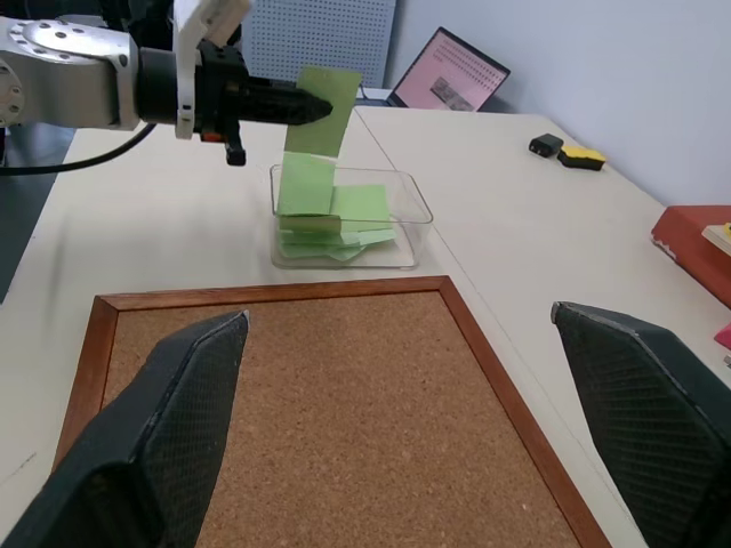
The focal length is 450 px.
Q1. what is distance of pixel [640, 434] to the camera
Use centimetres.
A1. 7.2

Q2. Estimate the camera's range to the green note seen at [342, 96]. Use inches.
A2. 14.1

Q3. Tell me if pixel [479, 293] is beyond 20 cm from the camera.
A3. yes

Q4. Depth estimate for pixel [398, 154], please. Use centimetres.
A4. 64.3

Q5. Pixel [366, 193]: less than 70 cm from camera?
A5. yes

